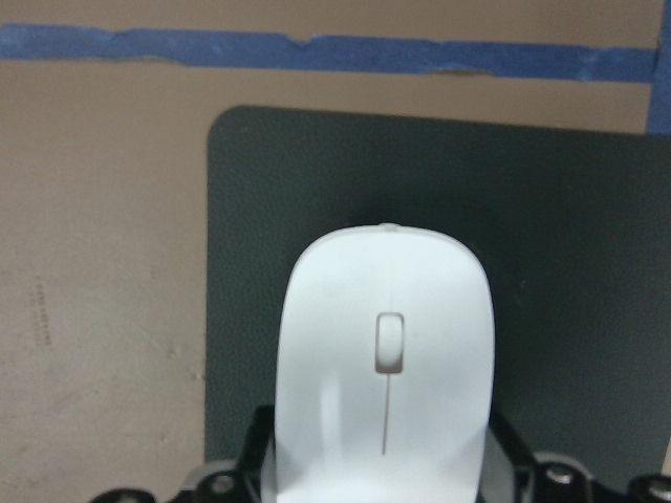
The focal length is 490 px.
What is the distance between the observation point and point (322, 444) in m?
0.136

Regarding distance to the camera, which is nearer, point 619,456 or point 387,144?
point 387,144

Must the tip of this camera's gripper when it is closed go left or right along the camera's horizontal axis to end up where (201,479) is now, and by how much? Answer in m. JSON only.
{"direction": "left", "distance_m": 0.043}

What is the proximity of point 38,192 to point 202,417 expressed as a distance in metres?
0.090

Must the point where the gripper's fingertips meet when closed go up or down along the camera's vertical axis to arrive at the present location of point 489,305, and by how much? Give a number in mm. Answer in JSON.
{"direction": "up", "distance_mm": 42}

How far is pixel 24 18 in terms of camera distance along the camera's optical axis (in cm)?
13.9

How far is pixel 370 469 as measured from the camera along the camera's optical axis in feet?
0.451

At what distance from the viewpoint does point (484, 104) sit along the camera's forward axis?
149 mm

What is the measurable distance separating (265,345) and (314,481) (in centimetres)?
4.5

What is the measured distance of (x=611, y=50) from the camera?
0.482ft

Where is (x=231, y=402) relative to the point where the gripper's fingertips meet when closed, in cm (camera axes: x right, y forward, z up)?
(-4.8, 0.6, 0.6)

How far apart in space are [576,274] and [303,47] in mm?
112

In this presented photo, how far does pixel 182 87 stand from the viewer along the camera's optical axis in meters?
0.144

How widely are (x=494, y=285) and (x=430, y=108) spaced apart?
6.1cm

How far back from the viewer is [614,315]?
164mm

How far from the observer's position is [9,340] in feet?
0.520

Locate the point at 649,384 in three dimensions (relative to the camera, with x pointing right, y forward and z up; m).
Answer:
(0.109, 0.170, -0.047)

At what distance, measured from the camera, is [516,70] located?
0.483 feet

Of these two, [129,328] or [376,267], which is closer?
[376,267]

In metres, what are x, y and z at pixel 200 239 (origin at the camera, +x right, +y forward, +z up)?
(-0.043, 0.154, 0.004)

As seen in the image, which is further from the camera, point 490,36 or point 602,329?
point 602,329

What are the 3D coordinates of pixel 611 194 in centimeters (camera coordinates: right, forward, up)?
(8.7, 15.5, 1.8)

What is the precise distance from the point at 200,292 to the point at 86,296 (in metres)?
0.036

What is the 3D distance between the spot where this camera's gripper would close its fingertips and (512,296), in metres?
0.063

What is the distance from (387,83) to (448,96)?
0.019 meters
